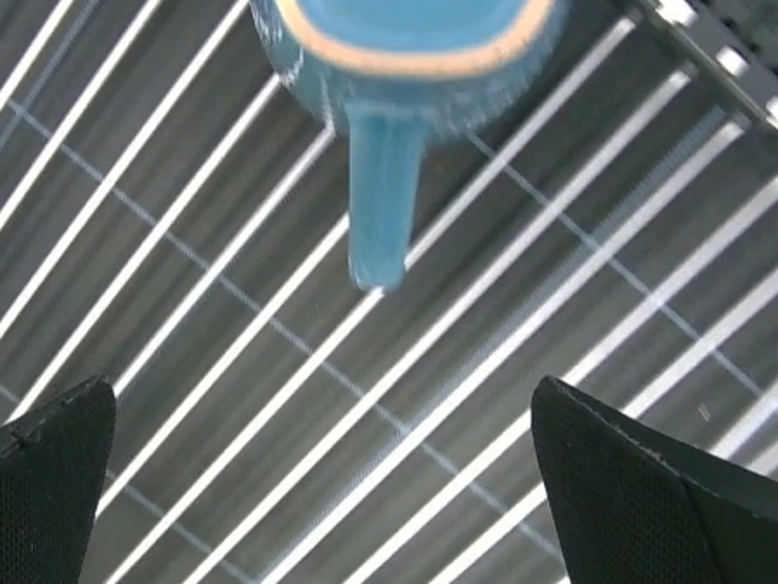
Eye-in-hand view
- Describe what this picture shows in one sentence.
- A blue object with an orange-tan rim and a narrow protruding handle sits over a rack of parallel light-coloured wires, with two dark gripper fingers at the lower corners.
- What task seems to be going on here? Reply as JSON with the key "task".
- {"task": "picking up or placing a blue handled item on a wire rack"}
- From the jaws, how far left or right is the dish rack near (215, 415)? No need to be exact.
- left 50 millimeters
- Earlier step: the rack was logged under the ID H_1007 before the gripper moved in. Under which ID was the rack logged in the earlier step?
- H_1007
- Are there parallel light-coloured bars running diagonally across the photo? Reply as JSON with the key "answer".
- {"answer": "yes"}
